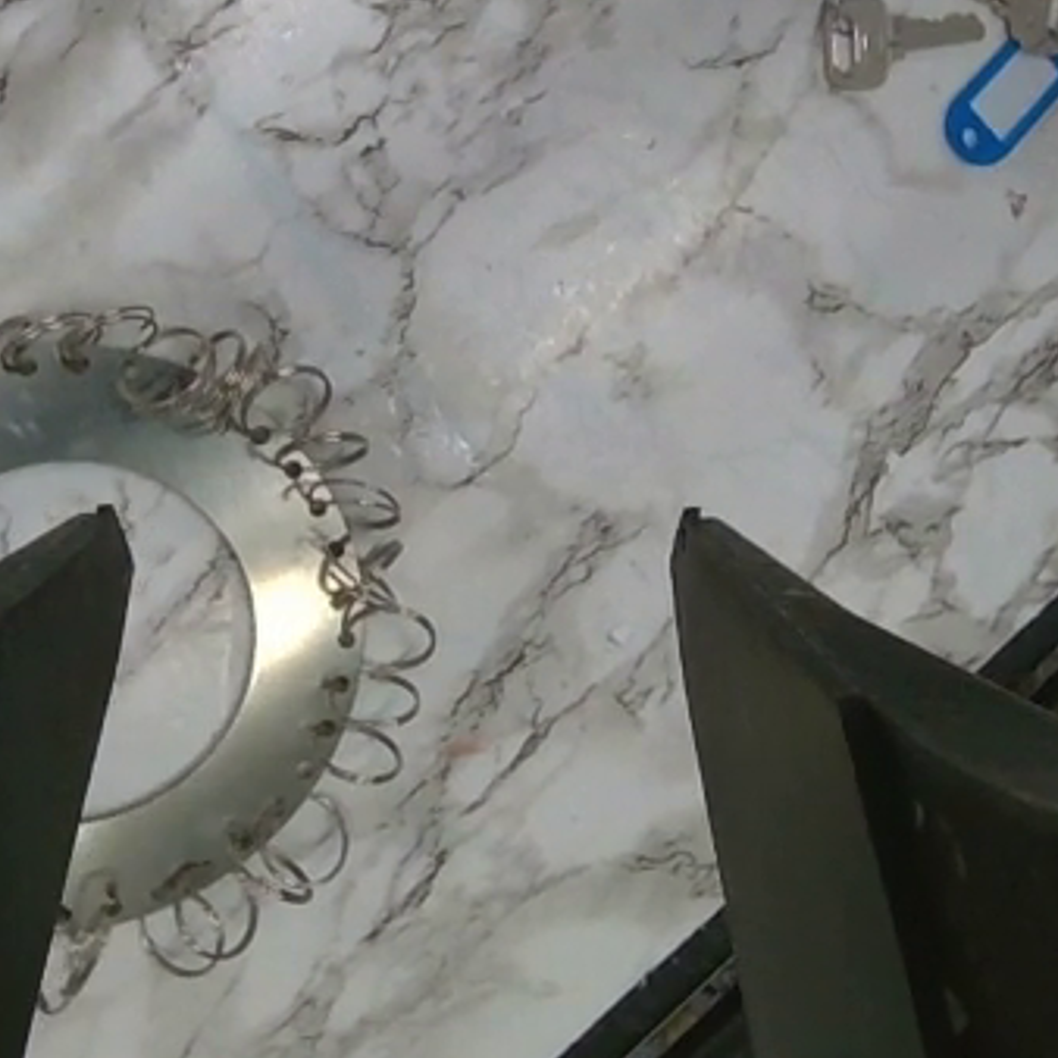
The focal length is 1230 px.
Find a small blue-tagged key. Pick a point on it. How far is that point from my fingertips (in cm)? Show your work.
Where the fingertips would meet: pixel (397, 548), depth ≈ 14.9 cm
Small blue-tagged key: pixel (1015, 89), depth ≈ 34.6 cm
Ahead = object depth − fingertip depth = 34.6 − 14.9 = 19.7 cm
Right of the fingertips ≈ 16.7 cm
Down from the fingertips ≈ -10.5 cm
Straight-line distance = √(ahead² + right² + down²) = √(19.7² + 16.7² + (-10.5)²) = 27.9 cm
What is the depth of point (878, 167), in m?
0.338
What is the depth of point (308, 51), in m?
0.290
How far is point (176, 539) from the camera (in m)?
0.292
